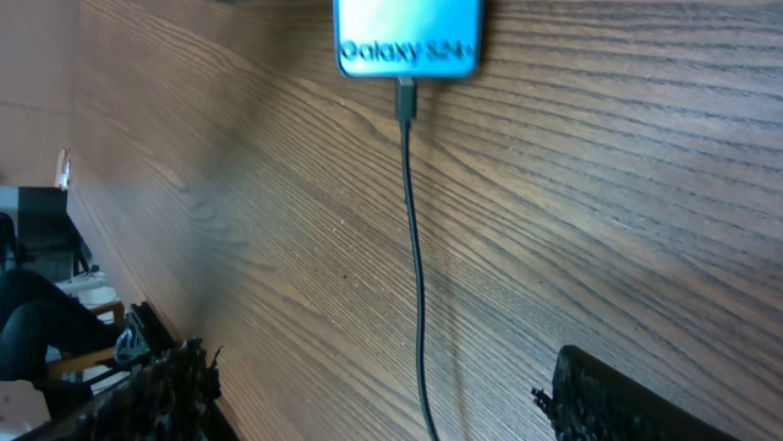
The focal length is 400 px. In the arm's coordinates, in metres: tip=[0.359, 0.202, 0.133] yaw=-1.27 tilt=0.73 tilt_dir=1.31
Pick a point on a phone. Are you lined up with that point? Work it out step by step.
Phone: at (411, 38)
Spot straight below the gripper: (551, 272)
Offset right in the picture ≈ -0.061 m
Offset up in the picture ≈ 0.120 m
Picture right, in the arm's axes = (cos(yaw), sin(yaw)) = (cos(-1.27), sin(-1.27)) = (0.296, -0.955)
Picture up, in the arm's axes = (-sin(yaw), cos(yaw)) = (0.955, 0.296)
Move = offset right * picture right + offset up * picture up = -0.061 * (0.296, -0.955) + 0.120 * (0.955, 0.296) = (0.097, 0.094) m
New position = tip + move = (0.359, 0.202) + (0.097, 0.094) = (0.456, 0.296) m
Distance to move = sqrt(0.097^2 + 0.094^2) = 0.135 m
Lined up (within 0.02 m)? 0.135 >= 0.02, so no
